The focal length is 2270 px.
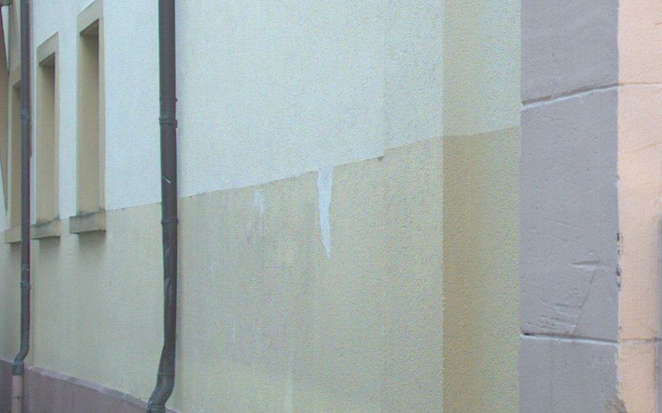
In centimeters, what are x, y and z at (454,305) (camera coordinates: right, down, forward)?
(44, 35, 803)

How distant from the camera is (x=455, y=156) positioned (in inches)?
316

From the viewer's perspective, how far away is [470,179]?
8051 millimetres

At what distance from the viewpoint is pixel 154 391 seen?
1539 cm

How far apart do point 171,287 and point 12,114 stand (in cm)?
1184

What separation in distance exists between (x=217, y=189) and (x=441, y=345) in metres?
5.08

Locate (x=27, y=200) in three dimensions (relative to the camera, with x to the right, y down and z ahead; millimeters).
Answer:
(-3123, -54, 23471)

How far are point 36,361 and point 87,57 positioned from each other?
12.1 feet

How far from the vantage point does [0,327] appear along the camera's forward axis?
26.8 meters

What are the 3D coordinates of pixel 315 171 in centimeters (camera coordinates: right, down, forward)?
(-7, -16, 1068)

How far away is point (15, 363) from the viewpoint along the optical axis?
79.5 ft

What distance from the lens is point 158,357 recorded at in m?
15.2

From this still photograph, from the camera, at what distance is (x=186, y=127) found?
1382 cm

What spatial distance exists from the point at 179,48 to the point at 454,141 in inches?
234

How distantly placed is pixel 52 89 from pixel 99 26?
136 inches

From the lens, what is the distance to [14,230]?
25.0m

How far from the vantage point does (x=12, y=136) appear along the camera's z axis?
26.2 m
